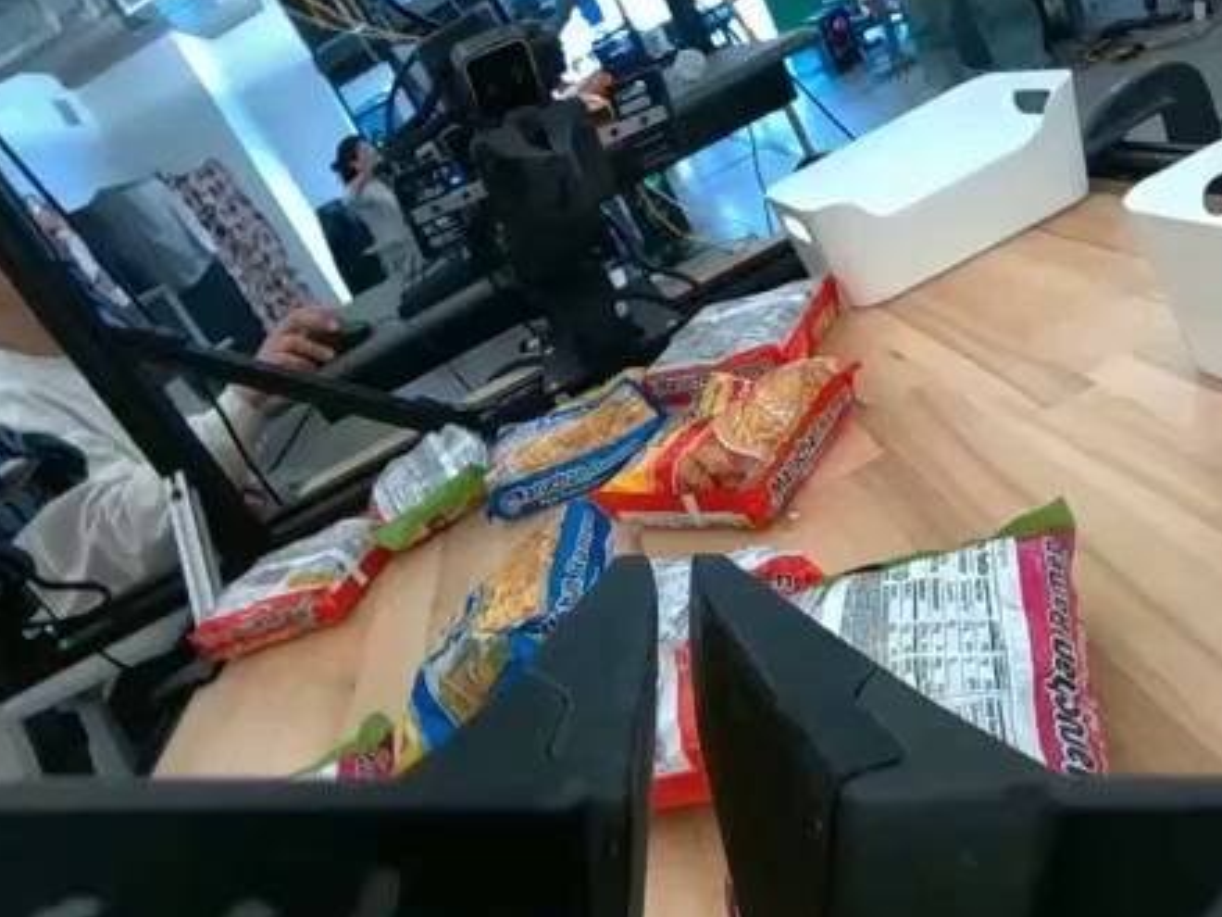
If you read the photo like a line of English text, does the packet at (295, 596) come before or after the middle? before
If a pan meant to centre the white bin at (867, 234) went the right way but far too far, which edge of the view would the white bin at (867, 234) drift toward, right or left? left
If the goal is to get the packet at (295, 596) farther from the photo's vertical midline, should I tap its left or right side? right
